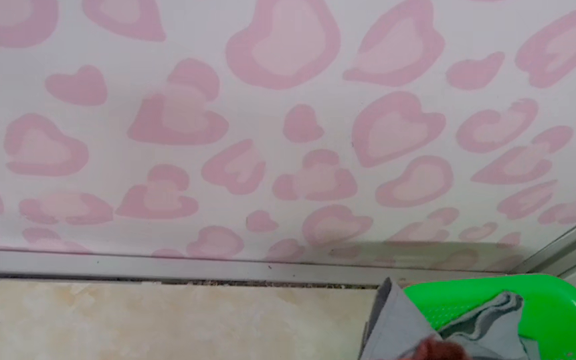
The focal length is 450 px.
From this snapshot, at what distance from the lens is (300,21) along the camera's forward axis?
283 millimetres

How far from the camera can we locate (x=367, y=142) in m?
0.370

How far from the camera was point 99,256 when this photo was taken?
1.420 feet

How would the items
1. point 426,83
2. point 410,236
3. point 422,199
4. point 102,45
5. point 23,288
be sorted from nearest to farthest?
point 102,45 < point 426,83 < point 23,288 < point 422,199 < point 410,236

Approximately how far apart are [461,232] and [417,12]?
28.1cm

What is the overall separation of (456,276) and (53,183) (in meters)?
0.450

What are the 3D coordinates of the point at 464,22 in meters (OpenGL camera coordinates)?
(0.110, 0.089, -0.298)

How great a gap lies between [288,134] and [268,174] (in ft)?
0.153

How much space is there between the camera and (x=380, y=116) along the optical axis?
1.147ft

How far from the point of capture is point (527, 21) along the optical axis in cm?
30.2

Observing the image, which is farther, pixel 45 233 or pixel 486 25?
pixel 45 233

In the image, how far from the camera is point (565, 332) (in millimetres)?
450

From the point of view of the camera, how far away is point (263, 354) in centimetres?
41.4

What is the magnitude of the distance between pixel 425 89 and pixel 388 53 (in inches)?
1.81

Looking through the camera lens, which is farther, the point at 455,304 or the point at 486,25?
the point at 455,304

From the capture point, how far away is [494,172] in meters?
0.422

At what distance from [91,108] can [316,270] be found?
287mm

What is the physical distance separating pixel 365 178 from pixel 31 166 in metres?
0.273

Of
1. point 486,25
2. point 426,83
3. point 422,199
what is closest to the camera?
point 486,25

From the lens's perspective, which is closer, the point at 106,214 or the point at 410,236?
the point at 106,214

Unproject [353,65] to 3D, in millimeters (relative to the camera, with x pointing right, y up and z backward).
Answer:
(43, 68, -312)

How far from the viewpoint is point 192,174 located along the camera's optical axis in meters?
0.374

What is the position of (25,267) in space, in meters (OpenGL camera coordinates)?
(-0.241, -0.077, -0.401)
